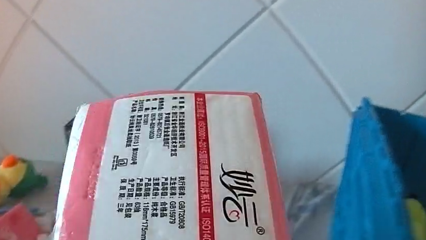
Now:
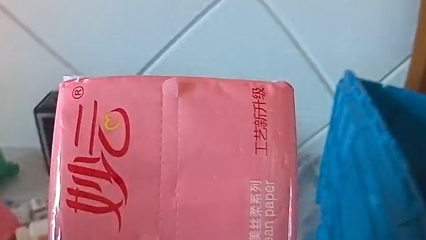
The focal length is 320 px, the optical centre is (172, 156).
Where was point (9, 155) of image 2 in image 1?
[39, 167]
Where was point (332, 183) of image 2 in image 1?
[342, 210]
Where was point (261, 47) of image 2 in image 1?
[285, 75]
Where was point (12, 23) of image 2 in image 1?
[48, 43]
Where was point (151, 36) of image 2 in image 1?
[179, 62]
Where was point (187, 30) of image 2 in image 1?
[214, 56]
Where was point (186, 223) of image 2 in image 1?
moved
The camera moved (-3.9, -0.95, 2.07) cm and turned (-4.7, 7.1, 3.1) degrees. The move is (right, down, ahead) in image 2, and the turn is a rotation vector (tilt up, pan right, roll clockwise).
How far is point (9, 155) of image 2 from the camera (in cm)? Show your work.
Same point in image 1: (39, 167)
Lens distortion: too large to triangulate
Depth by eye: about 80.8 cm
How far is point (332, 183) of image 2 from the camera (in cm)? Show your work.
Same point in image 1: (342, 210)
Lens distortion: too large to triangulate
Depth by eye: about 43.9 cm
